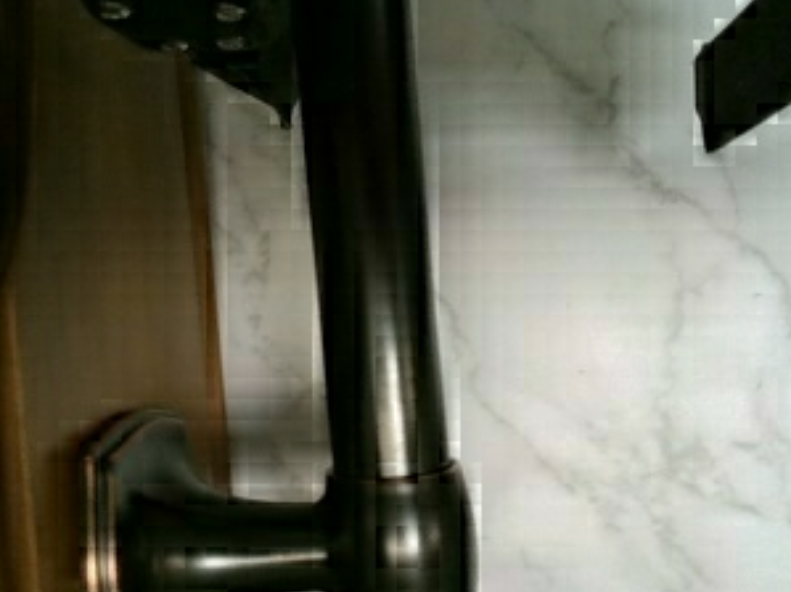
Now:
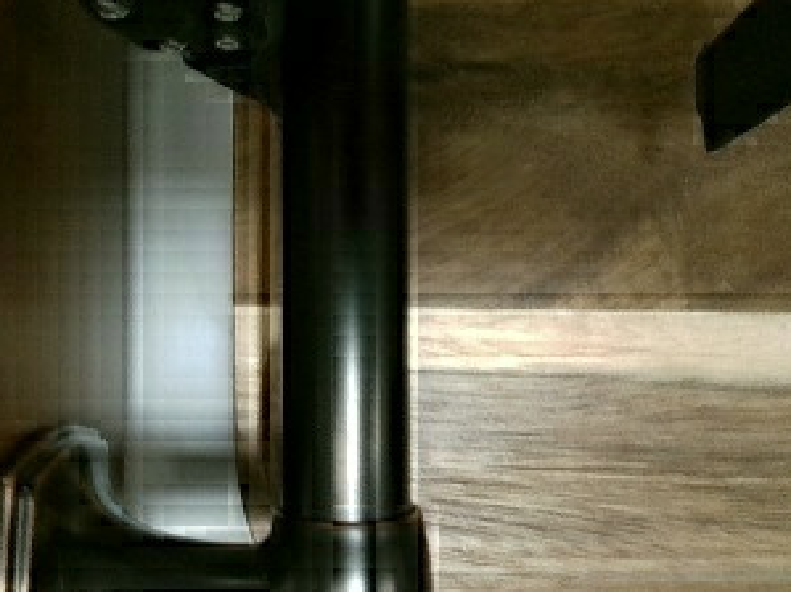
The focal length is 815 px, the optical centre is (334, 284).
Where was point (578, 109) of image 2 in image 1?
out of view
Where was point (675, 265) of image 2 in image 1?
out of view
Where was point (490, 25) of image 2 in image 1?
out of view
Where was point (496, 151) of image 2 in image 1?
out of view
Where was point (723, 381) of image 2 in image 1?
out of view
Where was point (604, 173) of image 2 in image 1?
out of view
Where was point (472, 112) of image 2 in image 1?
out of view
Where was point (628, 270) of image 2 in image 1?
out of view
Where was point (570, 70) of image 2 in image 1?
out of view
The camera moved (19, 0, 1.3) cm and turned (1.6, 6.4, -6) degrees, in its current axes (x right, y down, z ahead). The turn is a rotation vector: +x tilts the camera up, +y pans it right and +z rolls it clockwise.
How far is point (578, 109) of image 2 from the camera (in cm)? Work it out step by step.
Same point in image 1: out of view, so can't triangulate
Depth ≈ 19.5 cm
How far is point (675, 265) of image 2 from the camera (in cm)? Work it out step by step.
Same point in image 1: out of view, so can't triangulate
Depth ≈ 19.4 cm
